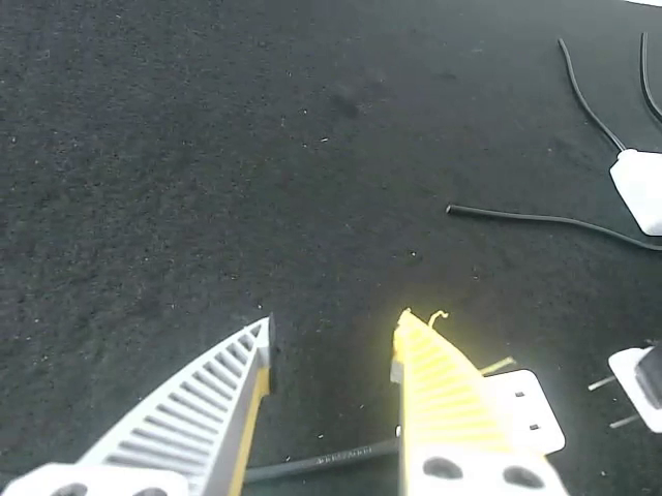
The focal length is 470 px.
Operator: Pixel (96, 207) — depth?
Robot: around 21.3 centimeters
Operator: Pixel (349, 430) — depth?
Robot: around 17.8 centimeters
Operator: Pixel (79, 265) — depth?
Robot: around 19.6 centimeters
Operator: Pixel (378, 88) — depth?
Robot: around 29.6 centimeters
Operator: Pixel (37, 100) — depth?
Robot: around 24.2 centimeters
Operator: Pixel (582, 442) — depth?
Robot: around 18.9 centimeters
